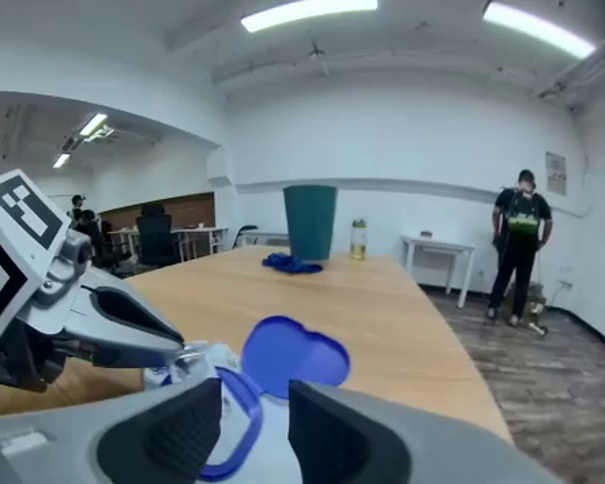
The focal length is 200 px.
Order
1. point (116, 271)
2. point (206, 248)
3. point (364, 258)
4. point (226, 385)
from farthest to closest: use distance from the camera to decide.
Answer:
point (206, 248) → point (116, 271) → point (364, 258) → point (226, 385)

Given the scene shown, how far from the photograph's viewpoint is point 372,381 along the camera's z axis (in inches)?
7.50

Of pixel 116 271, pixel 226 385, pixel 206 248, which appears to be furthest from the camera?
pixel 206 248

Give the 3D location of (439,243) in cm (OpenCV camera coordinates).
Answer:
(157.6, -2.7, 226.1)

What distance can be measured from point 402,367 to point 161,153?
192.60 inches

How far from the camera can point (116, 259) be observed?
2354mm

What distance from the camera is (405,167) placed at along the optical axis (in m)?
2.62

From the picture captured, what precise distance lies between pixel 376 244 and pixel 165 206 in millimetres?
4017

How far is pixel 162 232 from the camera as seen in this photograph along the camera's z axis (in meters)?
2.42

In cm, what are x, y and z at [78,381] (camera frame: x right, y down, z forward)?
(-23.7, 14.4, 10.6)

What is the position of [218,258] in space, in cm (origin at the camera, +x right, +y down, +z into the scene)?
(-33.6, 6.1, 78.2)

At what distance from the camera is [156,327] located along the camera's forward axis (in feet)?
0.46

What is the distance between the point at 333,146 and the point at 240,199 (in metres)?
1.64

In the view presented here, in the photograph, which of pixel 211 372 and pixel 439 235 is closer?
pixel 211 372

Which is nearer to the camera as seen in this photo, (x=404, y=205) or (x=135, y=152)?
(x=404, y=205)

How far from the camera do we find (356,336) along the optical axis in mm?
283

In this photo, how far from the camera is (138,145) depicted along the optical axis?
11.955 ft

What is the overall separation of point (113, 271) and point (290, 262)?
11.475 ft

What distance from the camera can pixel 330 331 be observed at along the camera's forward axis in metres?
0.29

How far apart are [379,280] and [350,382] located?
43.3 cm

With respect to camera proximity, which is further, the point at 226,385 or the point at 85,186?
the point at 85,186

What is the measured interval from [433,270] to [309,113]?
2.71 m

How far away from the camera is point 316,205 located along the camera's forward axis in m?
0.76
